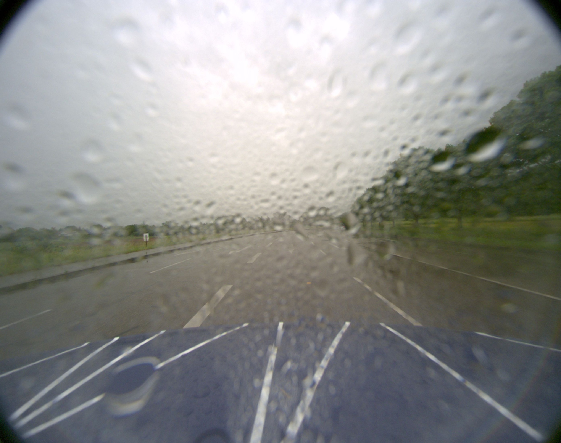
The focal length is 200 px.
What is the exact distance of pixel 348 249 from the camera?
1221 centimetres

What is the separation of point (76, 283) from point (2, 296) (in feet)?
4.81

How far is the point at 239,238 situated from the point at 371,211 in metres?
43.9

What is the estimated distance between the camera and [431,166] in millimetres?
23813

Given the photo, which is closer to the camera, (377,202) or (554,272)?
(554,272)

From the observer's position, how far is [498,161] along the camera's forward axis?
14474mm

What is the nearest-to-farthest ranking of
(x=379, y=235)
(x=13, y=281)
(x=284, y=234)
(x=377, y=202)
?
(x=13, y=281)
(x=379, y=235)
(x=284, y=234)
(x=377, y=202)

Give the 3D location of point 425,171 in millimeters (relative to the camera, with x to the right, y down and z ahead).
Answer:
(16634, -6001, 22708)

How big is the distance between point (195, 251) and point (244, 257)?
5.45m

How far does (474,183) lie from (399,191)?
11.3m

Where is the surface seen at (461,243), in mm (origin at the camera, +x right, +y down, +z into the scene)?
(12223, 1307, 13395)

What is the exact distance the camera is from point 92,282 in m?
6.83

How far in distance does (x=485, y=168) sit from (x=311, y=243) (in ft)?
49.4

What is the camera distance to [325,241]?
56.3 ft

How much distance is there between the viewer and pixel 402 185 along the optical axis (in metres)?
30.3

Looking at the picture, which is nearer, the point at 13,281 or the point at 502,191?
the point at 13,281

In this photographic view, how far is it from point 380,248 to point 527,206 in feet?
274

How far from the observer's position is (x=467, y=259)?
338 inches

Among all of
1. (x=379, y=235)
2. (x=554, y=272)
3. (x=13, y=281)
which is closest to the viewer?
(x=13, y=281)

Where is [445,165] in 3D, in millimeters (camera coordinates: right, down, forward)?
(16878, -5958, 20263)

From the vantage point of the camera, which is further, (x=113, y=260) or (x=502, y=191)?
(x=502, y=191)

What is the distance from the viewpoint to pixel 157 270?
808 cm

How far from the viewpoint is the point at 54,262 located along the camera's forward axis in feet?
30.3
